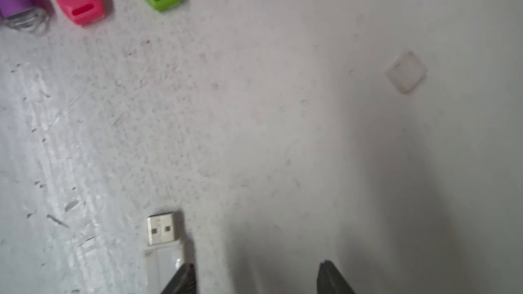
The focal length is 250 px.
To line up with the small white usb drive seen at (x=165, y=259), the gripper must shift left.
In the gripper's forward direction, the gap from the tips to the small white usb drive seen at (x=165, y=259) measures 20 mm.
